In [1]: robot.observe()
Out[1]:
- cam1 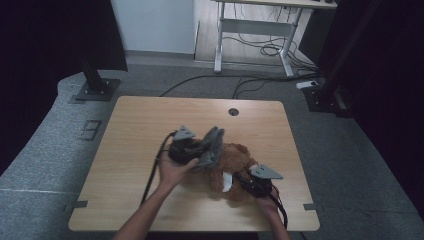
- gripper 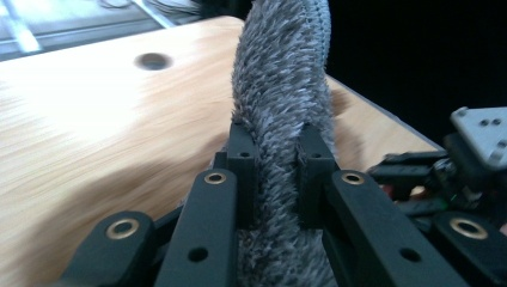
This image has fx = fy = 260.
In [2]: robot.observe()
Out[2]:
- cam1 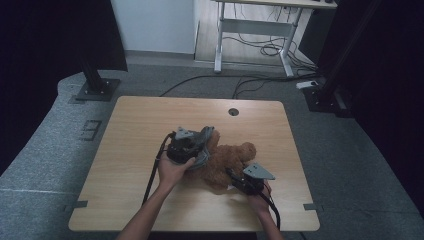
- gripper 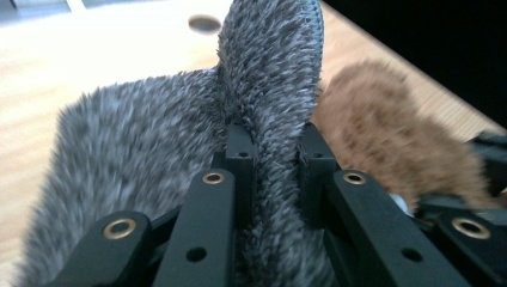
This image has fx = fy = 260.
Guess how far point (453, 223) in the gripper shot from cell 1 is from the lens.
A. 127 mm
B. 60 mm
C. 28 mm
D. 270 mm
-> B.
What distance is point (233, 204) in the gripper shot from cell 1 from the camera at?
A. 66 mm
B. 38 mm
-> A.
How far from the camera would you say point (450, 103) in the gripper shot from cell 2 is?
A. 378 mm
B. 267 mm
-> A.
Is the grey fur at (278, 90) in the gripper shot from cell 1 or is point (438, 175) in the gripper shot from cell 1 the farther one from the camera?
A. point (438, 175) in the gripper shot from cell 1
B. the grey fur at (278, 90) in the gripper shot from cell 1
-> A.
